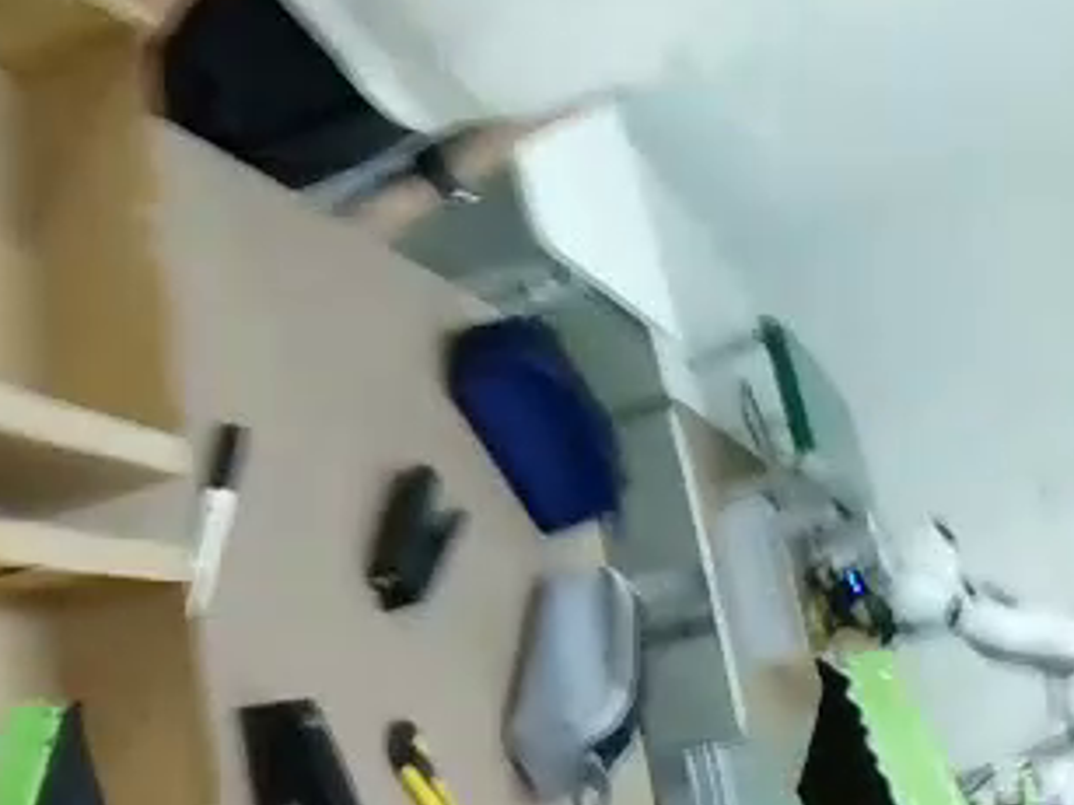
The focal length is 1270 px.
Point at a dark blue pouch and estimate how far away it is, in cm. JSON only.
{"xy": [530, 425], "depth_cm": 107.3}
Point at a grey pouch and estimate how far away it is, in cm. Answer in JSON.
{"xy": [571, 680], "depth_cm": 96.4}
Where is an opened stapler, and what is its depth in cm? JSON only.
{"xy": [414, 533], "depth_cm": 85.9}
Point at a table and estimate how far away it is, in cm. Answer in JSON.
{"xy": [288, 320], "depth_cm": 83.9}
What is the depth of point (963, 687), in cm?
275.9
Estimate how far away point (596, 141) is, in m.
1.779
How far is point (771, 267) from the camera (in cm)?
346.7
